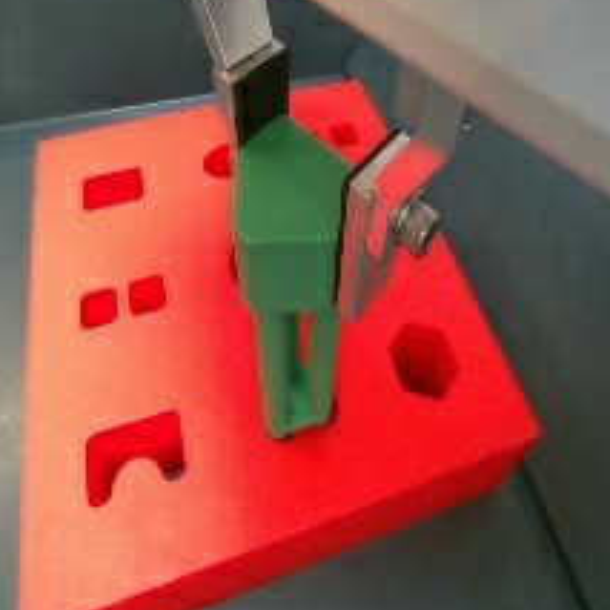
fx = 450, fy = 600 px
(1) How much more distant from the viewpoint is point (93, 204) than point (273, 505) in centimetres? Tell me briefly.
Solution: 9.4 centimetres.
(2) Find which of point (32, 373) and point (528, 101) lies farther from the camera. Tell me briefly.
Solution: The farther one is point (32, 373).
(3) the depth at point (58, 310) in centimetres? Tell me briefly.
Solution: Close to 22.4 centimetres.
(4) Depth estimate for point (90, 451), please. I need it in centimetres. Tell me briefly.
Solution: Depth: 19.3 centimetres.
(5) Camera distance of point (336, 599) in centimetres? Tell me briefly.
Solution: The depth is 21.5 centimetres.
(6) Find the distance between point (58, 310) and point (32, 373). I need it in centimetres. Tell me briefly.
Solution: It's about 2.9 centimetres.
